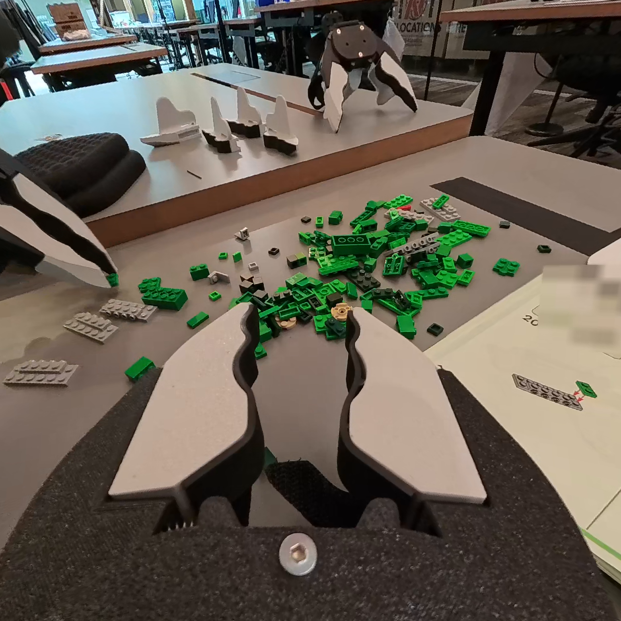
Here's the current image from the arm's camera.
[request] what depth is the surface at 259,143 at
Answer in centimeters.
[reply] 48.1cm
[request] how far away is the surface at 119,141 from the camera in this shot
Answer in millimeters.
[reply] 412mm
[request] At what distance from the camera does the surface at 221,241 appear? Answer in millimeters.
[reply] 341mm
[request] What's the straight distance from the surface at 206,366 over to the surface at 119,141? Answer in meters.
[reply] 0.446m
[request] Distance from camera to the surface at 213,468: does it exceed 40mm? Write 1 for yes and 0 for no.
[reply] 1
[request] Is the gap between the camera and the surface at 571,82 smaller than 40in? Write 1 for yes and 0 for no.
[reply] 0
